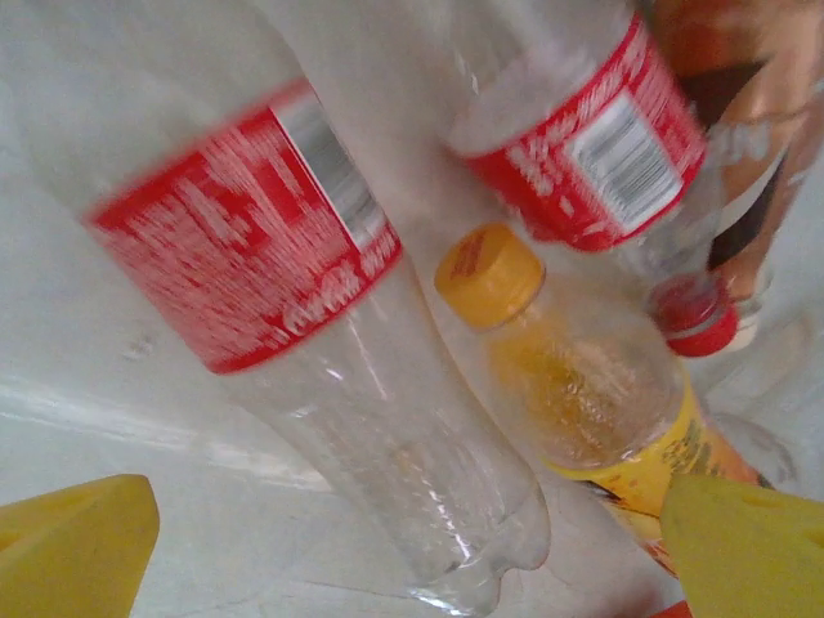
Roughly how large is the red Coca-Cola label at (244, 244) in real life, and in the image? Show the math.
True size ≈ 5.4 cm
Edges: (154, 304), (357, 172)
Apparent size = √((357 - 154)² + (304 - 172)²) = 242 px
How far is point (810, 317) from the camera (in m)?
0.283
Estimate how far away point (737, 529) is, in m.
0.074
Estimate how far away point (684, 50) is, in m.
0.167
